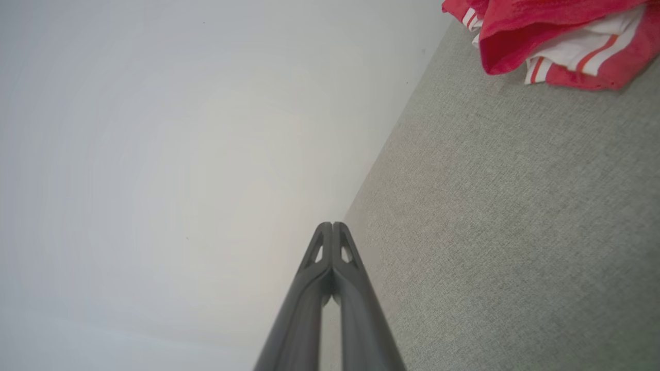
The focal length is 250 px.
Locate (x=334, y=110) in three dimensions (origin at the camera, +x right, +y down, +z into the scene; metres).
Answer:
(0.012, -0.163, 0.556)

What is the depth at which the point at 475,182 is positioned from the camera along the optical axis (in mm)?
193

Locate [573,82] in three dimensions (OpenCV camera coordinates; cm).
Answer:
(14.4, -6.0, 14.3)

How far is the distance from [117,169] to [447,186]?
664 millimetres

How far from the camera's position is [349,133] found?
1.886 feet

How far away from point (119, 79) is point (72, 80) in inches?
3.40

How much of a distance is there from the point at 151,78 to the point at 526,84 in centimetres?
58.2

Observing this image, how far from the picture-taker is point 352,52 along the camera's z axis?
20.27 inches

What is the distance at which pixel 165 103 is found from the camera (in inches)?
19.75

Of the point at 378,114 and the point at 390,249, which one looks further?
the point at 378,114

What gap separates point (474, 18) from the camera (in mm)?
210

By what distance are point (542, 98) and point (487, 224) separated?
3.60 inches

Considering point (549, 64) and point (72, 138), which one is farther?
point (72, 138)

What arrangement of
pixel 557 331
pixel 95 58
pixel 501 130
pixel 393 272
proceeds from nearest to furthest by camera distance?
pixel 557 331 → pixel 501 130 → pixel 393 272 → pixel 95 58

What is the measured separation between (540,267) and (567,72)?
0.116m

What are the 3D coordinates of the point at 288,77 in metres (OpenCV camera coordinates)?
(-0.081, -0.215, 0.507)

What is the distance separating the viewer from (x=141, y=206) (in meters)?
0.605

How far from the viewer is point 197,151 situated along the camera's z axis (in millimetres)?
554

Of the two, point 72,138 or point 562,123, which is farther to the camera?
point 72,138

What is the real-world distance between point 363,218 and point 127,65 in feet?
1.683

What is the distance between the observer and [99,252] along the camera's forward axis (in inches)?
25.15

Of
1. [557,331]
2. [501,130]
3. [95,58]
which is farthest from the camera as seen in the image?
[95,58]

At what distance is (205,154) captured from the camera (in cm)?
55.5
